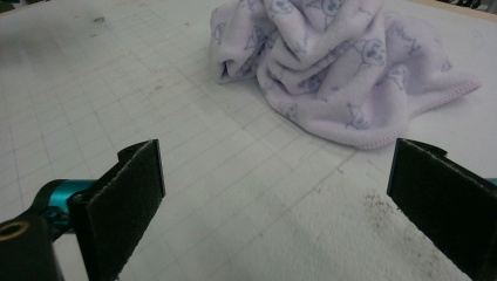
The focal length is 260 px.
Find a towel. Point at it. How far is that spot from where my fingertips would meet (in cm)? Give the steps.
Where the fingertips would meet: pixel (268, 155), depth ~ 11.2 cm
Towel: pixel (347, 61), depth ~ 20.7 cm
Ahead = object depth - fingertip depth = 20.7 - 11.2 = 9.5 cm
Right of the fingertips ~ 7.2 cm
Down from the fingertips ~ -7.1 cm
Straight-line distance = sqrt(ahead**2 + right**2 + down**2) = sqrt(9.5**2 + 7.2**2 + (-7.1)**2) = 13.9 cm
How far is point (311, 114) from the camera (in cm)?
20.6
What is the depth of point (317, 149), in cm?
19.4
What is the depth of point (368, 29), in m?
0.20
